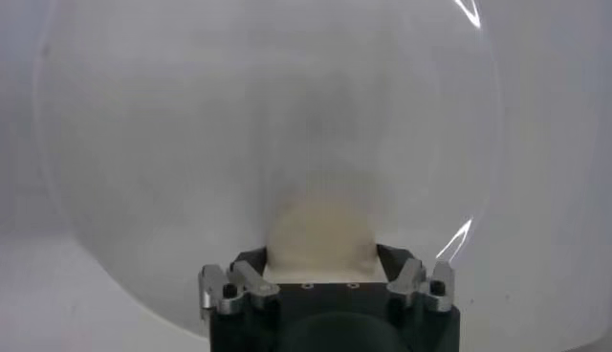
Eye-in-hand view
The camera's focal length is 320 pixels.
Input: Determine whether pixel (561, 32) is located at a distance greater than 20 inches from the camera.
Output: No
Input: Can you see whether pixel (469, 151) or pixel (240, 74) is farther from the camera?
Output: Pixel (469, 151)
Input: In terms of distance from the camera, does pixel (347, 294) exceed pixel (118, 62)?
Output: No
